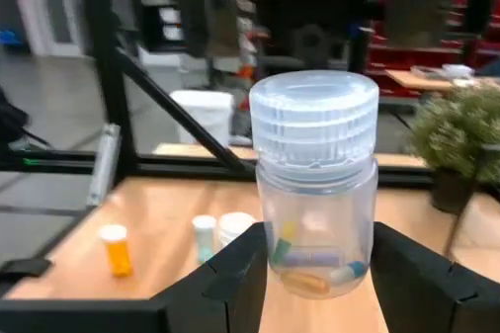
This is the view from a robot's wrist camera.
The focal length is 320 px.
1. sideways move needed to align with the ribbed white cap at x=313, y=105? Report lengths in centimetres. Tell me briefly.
About 0.4 centimeters left.
